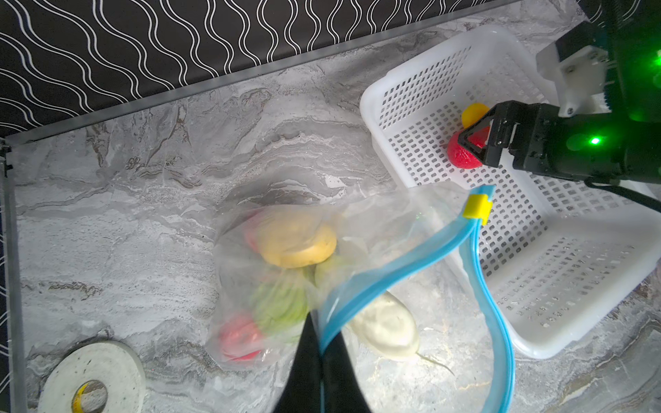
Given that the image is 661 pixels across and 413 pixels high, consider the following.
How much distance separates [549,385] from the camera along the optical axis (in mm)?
349

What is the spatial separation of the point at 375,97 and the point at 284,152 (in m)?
0.17

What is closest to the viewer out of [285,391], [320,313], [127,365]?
[285,391]

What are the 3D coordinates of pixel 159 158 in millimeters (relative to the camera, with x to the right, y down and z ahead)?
(-277, -73, 364)

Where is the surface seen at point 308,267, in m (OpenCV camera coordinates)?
(-0.027, 0.067, 0.279)

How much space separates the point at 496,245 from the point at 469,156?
0.459 ft

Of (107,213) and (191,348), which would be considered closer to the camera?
(191,348)

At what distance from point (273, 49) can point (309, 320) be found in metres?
0.47

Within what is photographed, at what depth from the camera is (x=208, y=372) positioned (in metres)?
0.32

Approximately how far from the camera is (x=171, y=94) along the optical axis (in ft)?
1.32

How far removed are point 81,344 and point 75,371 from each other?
28mm

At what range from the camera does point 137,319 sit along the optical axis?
32.1cm

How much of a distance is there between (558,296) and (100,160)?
2.193 feet

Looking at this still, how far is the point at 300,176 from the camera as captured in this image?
0.38m

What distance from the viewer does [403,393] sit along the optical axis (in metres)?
0.33

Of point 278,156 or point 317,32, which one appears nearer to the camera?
point 278,156

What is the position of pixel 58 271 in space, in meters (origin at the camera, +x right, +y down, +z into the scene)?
(-0.387, 0.087, 0.323)

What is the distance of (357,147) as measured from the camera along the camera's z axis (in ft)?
1.29

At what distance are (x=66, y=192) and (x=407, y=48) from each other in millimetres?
625

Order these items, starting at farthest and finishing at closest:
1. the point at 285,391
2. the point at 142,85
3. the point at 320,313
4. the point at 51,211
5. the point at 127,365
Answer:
1. the point at 142,85
2. the point at 51,211
3. the point at 127,365
4. the point at 320,313
5. the point at 285,391

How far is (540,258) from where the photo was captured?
0.36 metres

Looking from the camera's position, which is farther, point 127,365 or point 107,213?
point 107,213

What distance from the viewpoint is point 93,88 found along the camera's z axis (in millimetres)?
359
